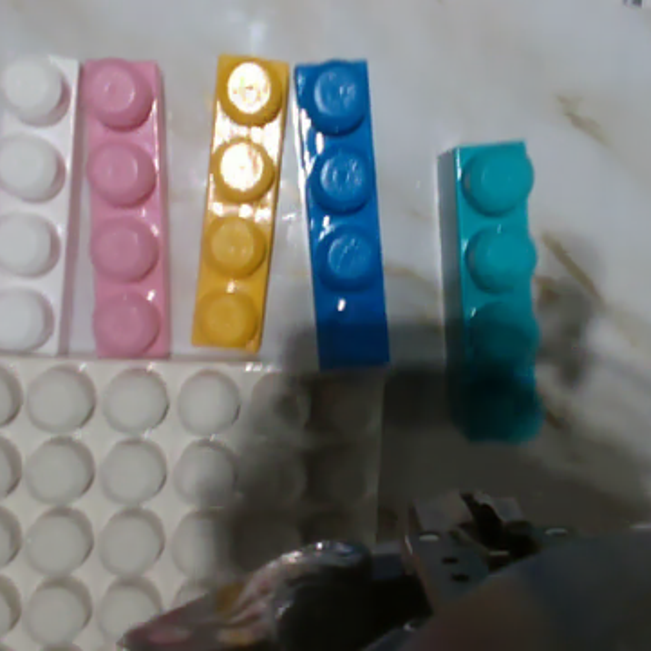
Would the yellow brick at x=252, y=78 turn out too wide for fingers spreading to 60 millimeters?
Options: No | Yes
No
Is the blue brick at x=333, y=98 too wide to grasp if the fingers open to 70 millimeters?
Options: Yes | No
No
